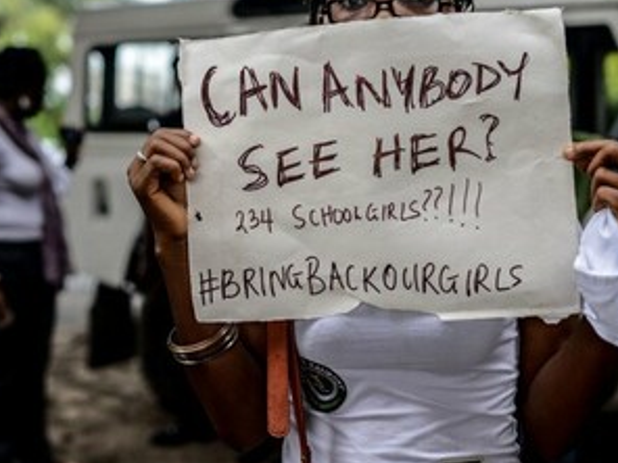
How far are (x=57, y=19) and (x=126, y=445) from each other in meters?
21.6

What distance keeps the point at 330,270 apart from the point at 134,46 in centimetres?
512

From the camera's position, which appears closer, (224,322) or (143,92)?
(224,322)

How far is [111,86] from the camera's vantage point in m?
6.63

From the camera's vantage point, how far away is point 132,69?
657 cm

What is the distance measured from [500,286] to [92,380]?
6.06 m

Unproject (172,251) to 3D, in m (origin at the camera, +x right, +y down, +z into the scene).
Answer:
(-0.19, 0.03, 1.67)

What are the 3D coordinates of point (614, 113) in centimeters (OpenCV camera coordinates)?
(135, -52, 551)

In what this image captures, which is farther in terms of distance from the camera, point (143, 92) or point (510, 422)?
point (143, 92)

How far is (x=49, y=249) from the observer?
16.4ft

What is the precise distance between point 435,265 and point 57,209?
3693 mm

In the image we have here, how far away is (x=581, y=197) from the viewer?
113 inches

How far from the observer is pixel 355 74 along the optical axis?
5.32ft

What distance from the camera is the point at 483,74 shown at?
5.26ft

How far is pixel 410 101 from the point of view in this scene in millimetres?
1617

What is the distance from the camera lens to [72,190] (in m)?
6.69

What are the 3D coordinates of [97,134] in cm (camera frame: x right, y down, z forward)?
(-118, -54, 664)

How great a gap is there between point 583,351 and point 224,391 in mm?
496

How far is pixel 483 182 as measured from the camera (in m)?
1.61

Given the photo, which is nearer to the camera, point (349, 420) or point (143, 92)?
point (349, 420)

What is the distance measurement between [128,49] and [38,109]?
5.24ft
